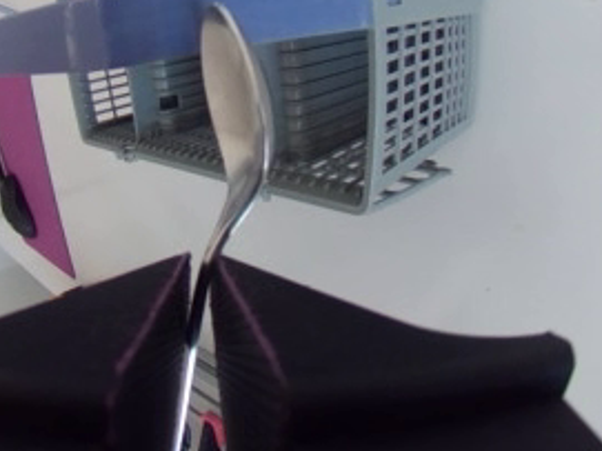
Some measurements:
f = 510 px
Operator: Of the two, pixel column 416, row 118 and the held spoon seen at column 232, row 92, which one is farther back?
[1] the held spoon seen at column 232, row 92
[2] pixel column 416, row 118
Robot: [2]
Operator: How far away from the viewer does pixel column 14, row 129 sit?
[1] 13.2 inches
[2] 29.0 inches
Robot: [2]
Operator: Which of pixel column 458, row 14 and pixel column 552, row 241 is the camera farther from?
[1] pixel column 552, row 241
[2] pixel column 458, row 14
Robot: [1]
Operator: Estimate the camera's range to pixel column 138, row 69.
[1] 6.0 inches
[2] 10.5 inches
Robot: [2]
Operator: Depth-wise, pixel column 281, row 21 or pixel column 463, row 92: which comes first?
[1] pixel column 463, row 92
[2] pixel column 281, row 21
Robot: [2]
